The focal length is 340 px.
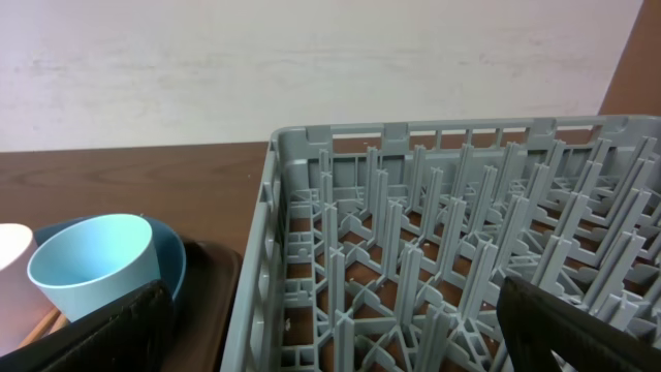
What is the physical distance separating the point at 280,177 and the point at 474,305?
21.5 centimetres

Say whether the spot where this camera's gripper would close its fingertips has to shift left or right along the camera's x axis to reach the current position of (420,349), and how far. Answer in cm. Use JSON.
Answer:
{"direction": "right", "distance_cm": 6.8}

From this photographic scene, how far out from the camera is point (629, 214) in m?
0.290

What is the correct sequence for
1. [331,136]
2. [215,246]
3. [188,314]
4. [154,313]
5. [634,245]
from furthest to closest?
1. [331,136]
2. [215,246]
3. [188,314]
4. [634,245]
5. [154,313]

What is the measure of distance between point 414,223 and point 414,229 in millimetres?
22

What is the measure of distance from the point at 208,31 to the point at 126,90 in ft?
0.575

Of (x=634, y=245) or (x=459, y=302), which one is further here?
(x=459, y=302)

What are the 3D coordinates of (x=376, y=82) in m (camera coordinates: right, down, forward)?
(0.084, -0.176, 0.576)

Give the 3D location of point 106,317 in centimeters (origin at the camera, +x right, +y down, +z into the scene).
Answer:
(-4.6, 2.8, 7.0)

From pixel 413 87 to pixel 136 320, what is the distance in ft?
1.900

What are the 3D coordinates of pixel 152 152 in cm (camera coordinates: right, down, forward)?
(-30.7, -5.6, 58.5)

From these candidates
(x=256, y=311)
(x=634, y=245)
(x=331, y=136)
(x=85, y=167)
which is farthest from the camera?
(x=85, y=167)

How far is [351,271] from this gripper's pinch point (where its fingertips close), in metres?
0.230

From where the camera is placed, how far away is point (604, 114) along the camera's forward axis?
62.2 cm

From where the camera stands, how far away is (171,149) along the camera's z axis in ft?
1.958

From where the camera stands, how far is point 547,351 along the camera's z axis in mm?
80

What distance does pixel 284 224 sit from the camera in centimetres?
36.6

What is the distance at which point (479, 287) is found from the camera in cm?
25.3

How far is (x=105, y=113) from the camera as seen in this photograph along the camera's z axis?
1.886 feet

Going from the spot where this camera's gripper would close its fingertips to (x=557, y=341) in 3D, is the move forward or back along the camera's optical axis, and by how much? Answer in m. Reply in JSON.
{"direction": "back", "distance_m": 0.023}

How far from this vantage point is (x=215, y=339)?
26.9 centimetres

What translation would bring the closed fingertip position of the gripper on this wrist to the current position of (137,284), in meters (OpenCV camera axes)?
(-0.132, 0.035, 0.137)

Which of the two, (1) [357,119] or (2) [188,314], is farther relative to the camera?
(1) [357,119]

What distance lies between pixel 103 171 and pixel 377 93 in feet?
1.538

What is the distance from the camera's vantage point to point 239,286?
0.191 m

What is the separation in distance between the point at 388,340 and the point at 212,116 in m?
0.483
